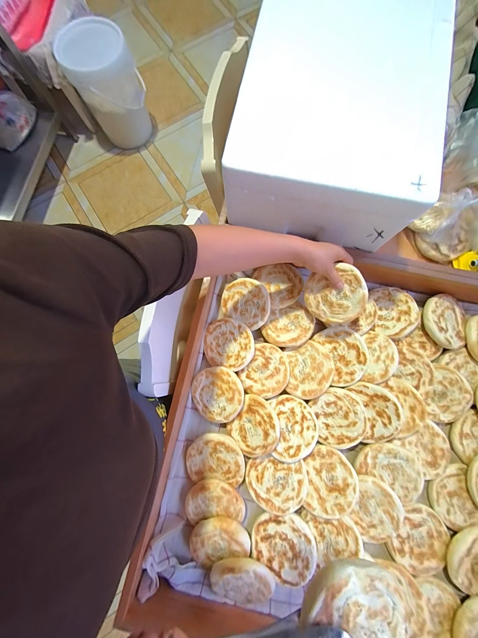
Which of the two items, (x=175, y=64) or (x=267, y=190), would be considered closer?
(x=267, y=190)

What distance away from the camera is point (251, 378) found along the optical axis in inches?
21.17

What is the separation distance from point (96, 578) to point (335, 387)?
47.1 cm

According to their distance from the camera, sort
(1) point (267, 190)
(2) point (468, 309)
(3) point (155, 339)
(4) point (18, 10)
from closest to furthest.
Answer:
1. (1) point (267, 190)
2. (3) point (155, 339)
3. (2) point (468, 309)
4. (4) point (18, 10)

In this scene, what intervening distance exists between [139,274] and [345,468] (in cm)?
52.7

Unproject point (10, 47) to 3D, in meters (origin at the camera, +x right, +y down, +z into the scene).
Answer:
(-1.013, -1.202, 1.055)

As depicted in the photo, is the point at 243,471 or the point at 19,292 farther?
the point at 243,471

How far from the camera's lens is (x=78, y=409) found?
17.8 centimetres

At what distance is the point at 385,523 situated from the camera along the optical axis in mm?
467

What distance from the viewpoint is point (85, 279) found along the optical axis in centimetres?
19.0

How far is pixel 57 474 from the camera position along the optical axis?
0.537 ft

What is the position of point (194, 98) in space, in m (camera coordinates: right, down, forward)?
(-0.311, -1.520, 1.649)

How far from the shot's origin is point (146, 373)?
0.432 metres

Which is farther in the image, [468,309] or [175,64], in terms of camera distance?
[175,64]

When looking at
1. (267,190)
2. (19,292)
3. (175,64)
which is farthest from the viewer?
(175,64)

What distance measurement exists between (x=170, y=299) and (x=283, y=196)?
0.287m

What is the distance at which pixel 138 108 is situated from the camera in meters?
1.285

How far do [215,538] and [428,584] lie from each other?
42.4cm

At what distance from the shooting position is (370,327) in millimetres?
541

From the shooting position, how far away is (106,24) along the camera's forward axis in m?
1.140

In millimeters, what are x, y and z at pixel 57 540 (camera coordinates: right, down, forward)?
(-128, 155, 168)

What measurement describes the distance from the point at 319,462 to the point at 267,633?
271 mm

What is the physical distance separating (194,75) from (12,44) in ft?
3.914
